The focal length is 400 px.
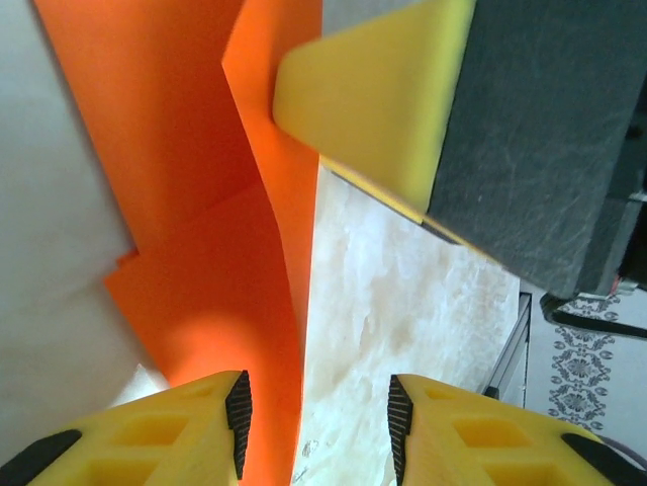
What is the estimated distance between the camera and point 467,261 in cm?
30.8

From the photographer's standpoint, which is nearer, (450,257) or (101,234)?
(101,234)

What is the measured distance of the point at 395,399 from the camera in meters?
0.089

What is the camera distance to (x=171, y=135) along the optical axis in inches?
3.73

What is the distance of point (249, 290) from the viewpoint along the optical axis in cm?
10.6

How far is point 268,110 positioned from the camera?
84 mm

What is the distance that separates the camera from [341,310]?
17.0cm

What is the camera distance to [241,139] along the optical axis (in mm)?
104

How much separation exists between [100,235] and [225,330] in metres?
0.039

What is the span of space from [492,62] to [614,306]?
1.950 ft

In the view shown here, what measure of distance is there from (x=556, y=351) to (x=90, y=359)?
25.54 inches

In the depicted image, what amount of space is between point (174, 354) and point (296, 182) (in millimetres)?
54

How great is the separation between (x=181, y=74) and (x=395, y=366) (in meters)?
0.183

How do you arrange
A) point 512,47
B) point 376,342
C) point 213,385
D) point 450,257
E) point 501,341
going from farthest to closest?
point 501,341 > point 450,257 > point 376,342 > point 213,385 > point 512,47

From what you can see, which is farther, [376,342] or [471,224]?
[376,342]

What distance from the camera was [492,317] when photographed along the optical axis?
1.308 ft

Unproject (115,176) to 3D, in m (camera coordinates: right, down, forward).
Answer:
(-0.045, -0.015, 0.088)

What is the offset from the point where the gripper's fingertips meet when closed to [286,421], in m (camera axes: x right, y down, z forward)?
(-0.010, 0.017, 0.022)

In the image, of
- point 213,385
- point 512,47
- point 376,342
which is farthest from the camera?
point 376,342

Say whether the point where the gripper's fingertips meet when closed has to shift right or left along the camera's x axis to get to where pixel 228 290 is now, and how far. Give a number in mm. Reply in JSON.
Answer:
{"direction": "left", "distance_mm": 24}

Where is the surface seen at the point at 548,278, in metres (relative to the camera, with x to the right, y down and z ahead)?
(0.042, 0.006, 0.072)

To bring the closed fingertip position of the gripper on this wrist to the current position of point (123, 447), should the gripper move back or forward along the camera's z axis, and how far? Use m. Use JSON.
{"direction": "back", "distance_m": 0.034}

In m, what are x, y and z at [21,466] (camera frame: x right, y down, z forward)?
(-0.041, 0.030, 0.055)

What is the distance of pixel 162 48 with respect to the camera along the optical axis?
90 millimetres

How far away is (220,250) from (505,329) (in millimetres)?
440

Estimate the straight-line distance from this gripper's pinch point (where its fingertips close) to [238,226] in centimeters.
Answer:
4.7

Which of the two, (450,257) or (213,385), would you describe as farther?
(450,257)
